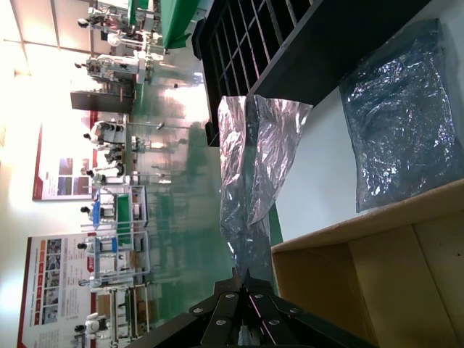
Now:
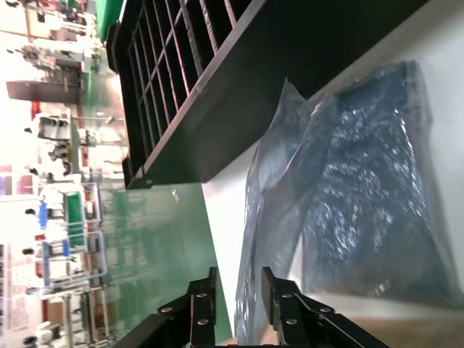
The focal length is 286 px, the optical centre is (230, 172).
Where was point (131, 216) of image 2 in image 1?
[175, 219]
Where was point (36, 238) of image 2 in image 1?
[89, 234]
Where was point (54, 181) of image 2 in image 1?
[106, 183]
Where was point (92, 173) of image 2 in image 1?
[140, 177]
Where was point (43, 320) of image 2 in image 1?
[92, 311]
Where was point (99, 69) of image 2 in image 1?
[151, 81]
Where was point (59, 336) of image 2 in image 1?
[105, 328]
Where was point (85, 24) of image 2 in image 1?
[141, 40]
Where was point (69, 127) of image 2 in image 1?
[125, 132]
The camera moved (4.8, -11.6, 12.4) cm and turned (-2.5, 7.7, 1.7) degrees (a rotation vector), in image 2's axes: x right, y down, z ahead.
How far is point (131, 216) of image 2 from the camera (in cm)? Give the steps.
Same point in image 1: (175, 219)
Lens distortion: small
Corrected for the turn = (175, 219) rotated by (2.5, -7.7, -1.7) degrees = (136, 210)
Disparity in y = 210 − 216 = -6 px, too small to triangulate
Depth by eye ≈ 445.7 cm
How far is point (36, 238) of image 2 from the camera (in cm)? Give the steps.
Same point in image 1: (89, 234)
Lens distortion: small
Corrected for the turn = (89, 234) rotated by (2.5, -7.7, -1.7) degrees = (41, 230)
Disparity in y = 230 − 238 = -8 px, too small to triangulate
Depth by eye ≈ 596.7 cm
